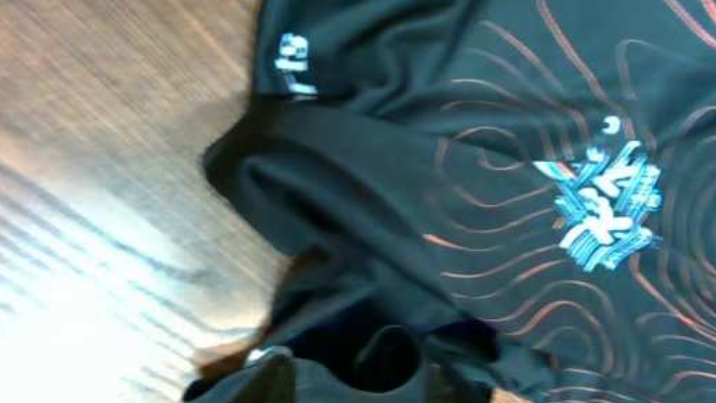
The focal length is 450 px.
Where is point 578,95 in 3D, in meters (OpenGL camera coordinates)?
(0.091, 0.044, -0.187)

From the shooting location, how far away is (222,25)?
0.159 m

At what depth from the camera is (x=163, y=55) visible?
0.158 metres

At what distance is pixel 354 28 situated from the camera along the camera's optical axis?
16.5 cm

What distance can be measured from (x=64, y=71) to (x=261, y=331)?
0.393ft

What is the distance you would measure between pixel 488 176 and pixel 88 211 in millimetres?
155

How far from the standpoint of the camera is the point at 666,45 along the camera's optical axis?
187mm

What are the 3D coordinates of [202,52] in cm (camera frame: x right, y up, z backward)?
(-5.4, 5.2, -16.0)

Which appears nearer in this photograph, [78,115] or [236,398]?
[236,398]

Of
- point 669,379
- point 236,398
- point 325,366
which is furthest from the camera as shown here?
point 669,379

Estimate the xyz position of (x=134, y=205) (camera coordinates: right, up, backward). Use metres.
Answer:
(-0.083, -0.002, -0.168)

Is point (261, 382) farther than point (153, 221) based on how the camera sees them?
No

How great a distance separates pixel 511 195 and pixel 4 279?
200mm

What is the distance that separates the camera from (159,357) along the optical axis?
0.186m

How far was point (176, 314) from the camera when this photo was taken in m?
0.182

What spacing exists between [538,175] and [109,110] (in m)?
0.167

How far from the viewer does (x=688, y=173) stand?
0.674ft

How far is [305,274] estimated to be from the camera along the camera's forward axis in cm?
18.6

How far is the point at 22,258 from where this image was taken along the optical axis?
0.546ft

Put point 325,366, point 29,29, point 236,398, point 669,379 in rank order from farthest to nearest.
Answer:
point 669,379, point 325,366, point 29,29, point 236,398

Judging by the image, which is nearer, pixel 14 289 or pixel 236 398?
pixel 236 398

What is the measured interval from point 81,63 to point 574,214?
7.89 inches

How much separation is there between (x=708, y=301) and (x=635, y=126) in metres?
0.109
